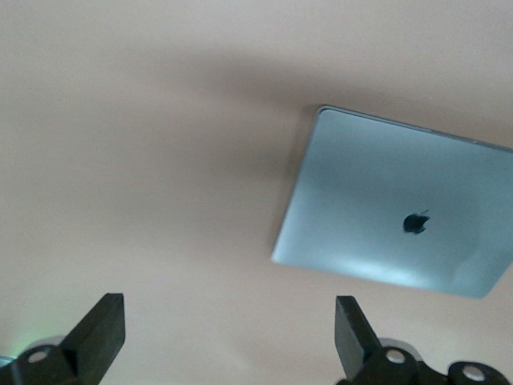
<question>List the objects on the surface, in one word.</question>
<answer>Laptop</answer>
<question>Is the laptop located at (408,209) less than 80cm away from the gripper tips or not?</question>
<answer>Yes.</answer>
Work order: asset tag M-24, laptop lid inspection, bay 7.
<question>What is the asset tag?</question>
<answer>The asset tag is M-24.</answer>
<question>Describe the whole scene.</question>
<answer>A closed, bluish-grey laptop with a dark apple logo on its lid lies at an angle on a plain, pale surface. Two black gripper fingers reach in from the bottom edge, and there is a faint green glow at the lower left. Soft shadows fall across the surface around the laptop.</answer>
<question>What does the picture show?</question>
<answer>It shows a closed laptop on a pale surface, with two black gripper fingers at the bottom of the view.</answer>
